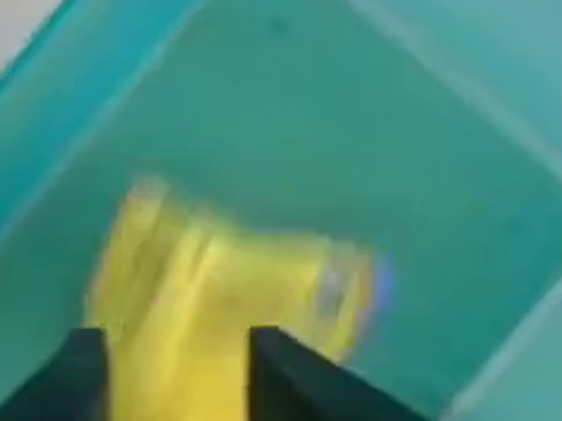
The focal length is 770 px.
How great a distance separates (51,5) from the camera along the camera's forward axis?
185 mm

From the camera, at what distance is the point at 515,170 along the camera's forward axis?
7.94 inches

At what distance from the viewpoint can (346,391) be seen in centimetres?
8.7

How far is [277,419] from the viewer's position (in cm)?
9.2

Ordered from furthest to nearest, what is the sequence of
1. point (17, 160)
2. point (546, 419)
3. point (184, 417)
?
point (546, 419) → point (17, 160) → point (184, 417)

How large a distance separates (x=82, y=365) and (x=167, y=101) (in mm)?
110

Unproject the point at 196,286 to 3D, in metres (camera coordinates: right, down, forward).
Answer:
(-0.017, 0.015, 0.149)

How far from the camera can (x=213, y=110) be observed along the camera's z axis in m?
0.190

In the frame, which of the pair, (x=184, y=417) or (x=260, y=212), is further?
(x=260, y=212)

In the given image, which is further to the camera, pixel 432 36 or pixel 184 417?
pixel 432 36

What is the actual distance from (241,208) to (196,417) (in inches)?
2.37

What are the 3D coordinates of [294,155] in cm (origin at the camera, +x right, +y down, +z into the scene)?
(0.2, -1.3, 19.3)

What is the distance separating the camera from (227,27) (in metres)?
0.191

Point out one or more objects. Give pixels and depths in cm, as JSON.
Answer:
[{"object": "yellow packet", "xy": [203, 374], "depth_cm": 14.7}]

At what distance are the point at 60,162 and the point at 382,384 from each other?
0.094m

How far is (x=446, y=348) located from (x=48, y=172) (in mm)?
104

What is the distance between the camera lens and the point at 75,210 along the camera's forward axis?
0.600ft

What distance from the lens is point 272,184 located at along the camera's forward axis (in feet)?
0.631
